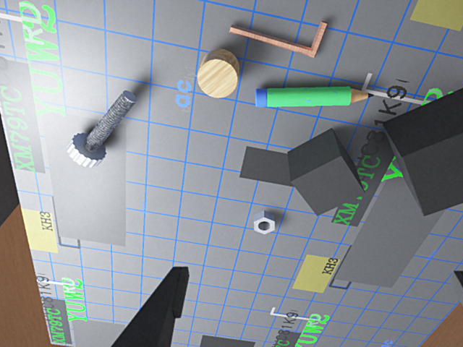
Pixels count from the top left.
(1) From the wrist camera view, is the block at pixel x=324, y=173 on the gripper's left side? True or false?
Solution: false
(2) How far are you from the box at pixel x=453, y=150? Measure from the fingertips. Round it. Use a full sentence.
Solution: The gap from the gripper tips to the box at pixel x=453, y=150 is around 27 cm.
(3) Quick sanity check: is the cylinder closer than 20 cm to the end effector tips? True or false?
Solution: false
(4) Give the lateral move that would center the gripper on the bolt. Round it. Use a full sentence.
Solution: Measured sideways from the fingers, the position of the bolt is 19 cm left.
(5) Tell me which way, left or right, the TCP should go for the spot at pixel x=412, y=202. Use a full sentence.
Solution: Aligning the TCP with the spot at pixel x=412, y=202 requires a shift to the right.
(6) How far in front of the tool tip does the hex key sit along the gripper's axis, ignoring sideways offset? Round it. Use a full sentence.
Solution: For the fingertips to be even with the hex key, the arm must advance 27 cm.
